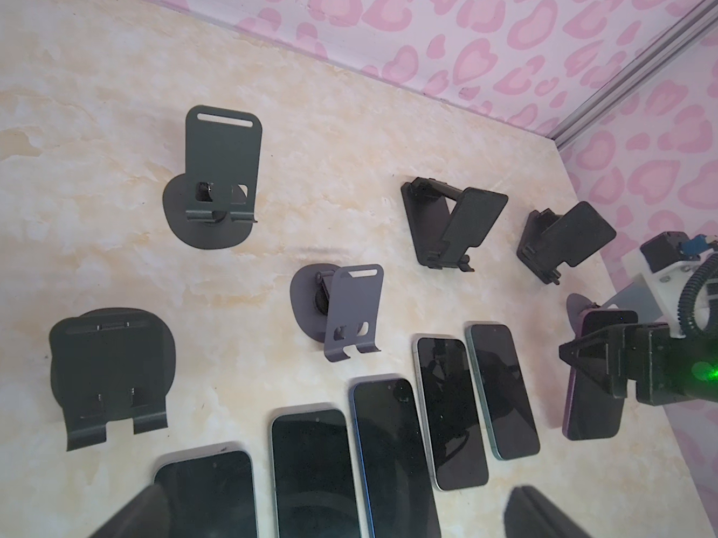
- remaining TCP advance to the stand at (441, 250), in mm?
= 360
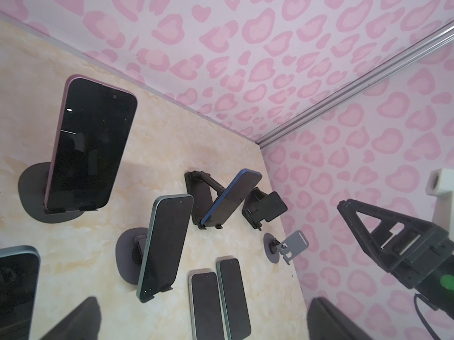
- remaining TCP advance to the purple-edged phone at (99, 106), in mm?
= 170
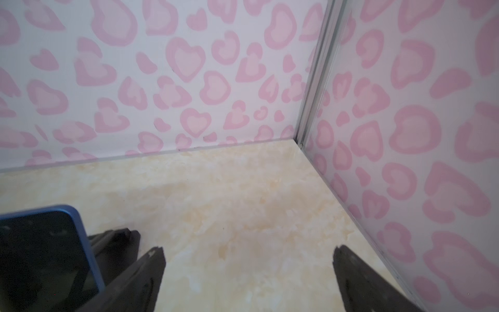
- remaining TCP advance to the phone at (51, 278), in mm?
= 29
